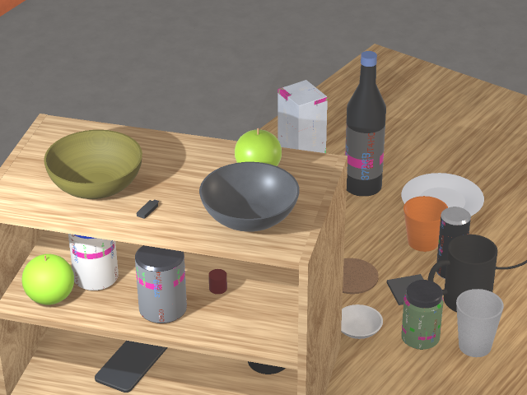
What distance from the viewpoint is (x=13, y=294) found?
2110 mm

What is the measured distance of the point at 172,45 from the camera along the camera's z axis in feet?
16.533

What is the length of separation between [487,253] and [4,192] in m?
0.875

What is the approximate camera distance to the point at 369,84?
2.539m

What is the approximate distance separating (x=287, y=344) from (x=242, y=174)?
266 mm

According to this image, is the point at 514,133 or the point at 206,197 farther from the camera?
the point at 514,133

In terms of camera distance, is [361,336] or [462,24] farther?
[462,24]

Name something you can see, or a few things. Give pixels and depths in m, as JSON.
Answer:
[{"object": "bowl", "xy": [93, 163], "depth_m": 2.049}, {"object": "coaster", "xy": [358, 276], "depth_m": 2.456}]

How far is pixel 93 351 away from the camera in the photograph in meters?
2.281

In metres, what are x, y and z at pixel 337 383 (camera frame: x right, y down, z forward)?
(0.123, 0.310, 2.235)

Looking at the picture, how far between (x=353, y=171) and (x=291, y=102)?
0.605ft

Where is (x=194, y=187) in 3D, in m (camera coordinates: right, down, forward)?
(-0.103, -0.015, 2.013)

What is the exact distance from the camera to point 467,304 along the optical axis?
7.508 feet

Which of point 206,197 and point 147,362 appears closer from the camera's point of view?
point 206,197

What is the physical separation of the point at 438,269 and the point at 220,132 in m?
2.184

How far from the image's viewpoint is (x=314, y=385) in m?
2.086

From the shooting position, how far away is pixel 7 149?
4477 mm

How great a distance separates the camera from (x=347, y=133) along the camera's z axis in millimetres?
2610
